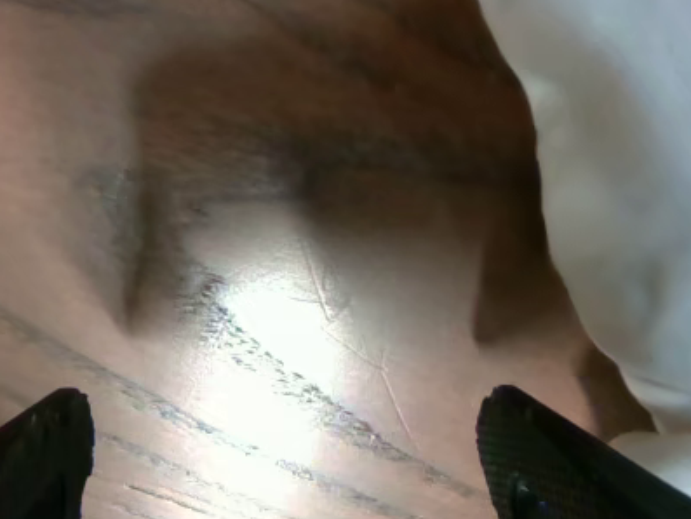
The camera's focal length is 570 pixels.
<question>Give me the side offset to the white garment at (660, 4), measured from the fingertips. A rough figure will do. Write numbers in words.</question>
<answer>six centimetres right</answer>
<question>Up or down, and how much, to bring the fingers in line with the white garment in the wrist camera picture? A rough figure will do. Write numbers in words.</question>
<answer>six centimetres up</answer>
